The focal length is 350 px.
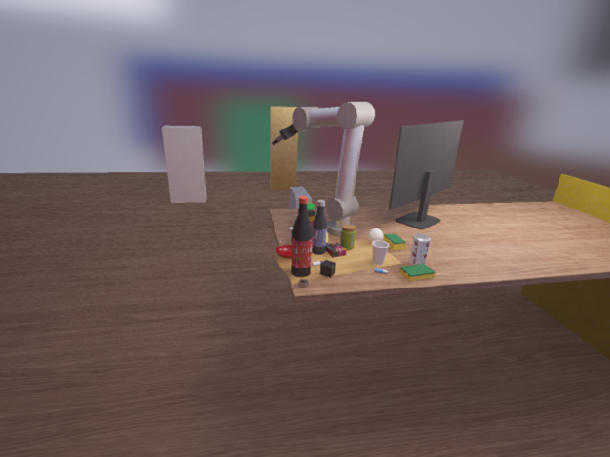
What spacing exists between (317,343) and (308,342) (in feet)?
0.186

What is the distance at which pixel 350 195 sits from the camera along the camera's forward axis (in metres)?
1.599

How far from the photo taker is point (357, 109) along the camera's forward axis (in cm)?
140.6

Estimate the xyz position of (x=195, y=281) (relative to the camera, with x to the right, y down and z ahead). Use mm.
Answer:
(-824, 399, 2606)

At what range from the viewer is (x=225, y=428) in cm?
151.8

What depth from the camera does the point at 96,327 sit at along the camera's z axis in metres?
2.092

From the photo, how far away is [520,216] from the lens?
79.64 inches

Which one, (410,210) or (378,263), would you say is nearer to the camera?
(378,263)

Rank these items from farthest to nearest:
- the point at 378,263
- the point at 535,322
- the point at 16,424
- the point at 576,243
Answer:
the point at 535,322, the point at 576,243, the point at 16,424, the point at 378,263

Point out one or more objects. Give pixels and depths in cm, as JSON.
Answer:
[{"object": "bottle", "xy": [301, 242], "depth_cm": 123.2}, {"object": "sponge", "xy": [395, 242], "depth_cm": 151.9}, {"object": "monitor", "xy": [423, 168], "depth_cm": 173.0}, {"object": "cup", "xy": [378, 251], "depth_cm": 137.6}]

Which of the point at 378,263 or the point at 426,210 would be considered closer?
the point at 378,263

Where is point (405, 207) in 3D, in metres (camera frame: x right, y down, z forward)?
(0.611, -0.130, 2.096)

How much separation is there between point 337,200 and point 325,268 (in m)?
0.420

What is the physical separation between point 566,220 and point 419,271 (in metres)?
1.289

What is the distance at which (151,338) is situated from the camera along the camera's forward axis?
6.630 feet

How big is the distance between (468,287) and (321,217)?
0.622 metres

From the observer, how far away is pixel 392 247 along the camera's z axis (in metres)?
1.532

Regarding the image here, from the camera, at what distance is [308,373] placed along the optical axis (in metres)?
1.825
